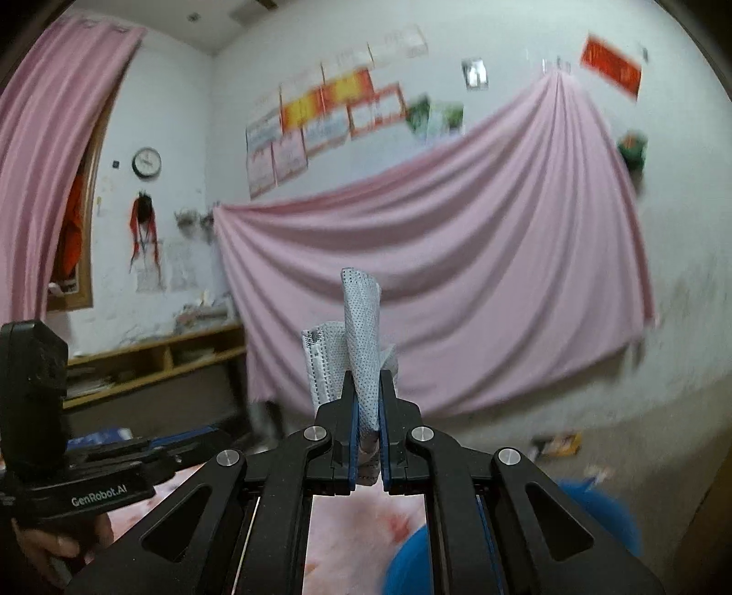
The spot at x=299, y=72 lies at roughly 46.2 in from the camera.
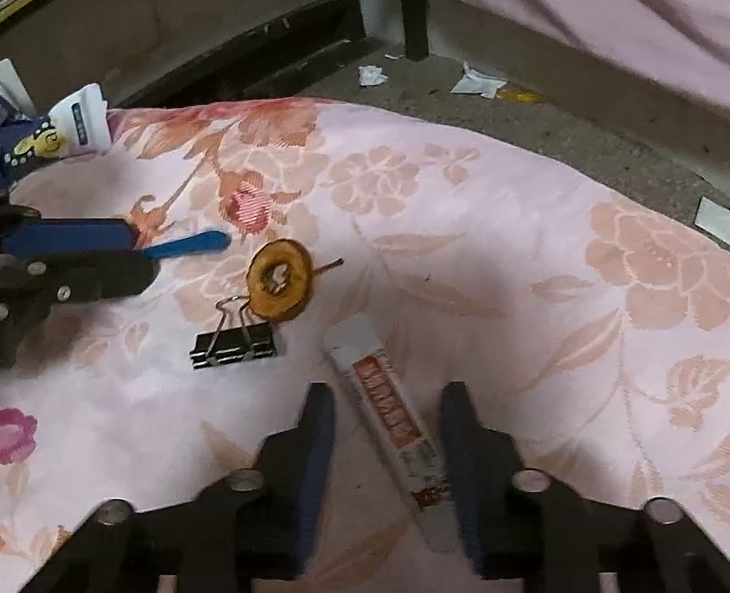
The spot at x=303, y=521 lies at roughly 2.9 in from the camera.
